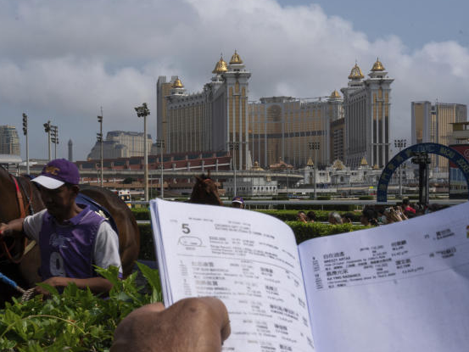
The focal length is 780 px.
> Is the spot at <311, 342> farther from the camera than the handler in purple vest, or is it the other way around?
The handler in purple vest is the farther one.
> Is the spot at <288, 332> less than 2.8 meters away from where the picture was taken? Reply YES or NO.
YES
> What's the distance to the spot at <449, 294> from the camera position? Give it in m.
1.88 meters, roughly.
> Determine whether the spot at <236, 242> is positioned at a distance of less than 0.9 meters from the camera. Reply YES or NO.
NO
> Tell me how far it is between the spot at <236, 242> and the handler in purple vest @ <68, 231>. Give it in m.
They're about 1.93 meters apart.
